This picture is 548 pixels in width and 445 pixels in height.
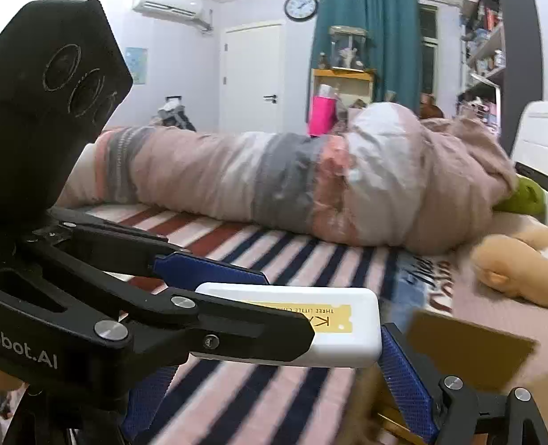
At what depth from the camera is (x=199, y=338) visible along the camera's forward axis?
0.065m

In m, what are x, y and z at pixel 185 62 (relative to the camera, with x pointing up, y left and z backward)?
(1.911, 1.032, -2.714)

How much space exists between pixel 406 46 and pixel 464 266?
270.5 centimetres

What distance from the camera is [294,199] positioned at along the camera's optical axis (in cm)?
66.2

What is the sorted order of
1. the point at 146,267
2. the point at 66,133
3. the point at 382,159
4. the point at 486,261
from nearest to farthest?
the point at 66,133, the point at 146,267, the point at 486,261, the point at 382,159

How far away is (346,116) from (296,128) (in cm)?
73.0

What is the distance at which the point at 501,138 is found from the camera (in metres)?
1.009

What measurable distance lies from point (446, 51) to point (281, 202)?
2.874 m

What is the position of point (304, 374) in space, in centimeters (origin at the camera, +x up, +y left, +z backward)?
(-20.1, -4.1, -32.3)

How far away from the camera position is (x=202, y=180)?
71.1cm

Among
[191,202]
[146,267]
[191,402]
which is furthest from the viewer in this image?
[191,202]

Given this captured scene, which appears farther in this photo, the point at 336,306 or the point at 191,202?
the point at 191,202

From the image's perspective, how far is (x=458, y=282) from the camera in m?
0.487

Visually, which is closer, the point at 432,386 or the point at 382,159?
the point at 432,386

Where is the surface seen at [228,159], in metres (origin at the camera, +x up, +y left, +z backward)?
(0.167, 0.118, -0.705)

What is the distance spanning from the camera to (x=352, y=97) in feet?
8.587

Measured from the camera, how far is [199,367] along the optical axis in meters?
0.321

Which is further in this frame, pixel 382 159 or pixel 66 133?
pixel 382 159

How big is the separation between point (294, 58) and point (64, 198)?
290.6 cm

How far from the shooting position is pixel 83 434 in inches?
1.46

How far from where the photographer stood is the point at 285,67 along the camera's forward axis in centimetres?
289.3

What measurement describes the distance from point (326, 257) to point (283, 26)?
10.572 ft

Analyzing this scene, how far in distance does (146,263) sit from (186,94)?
330.6 centimetres
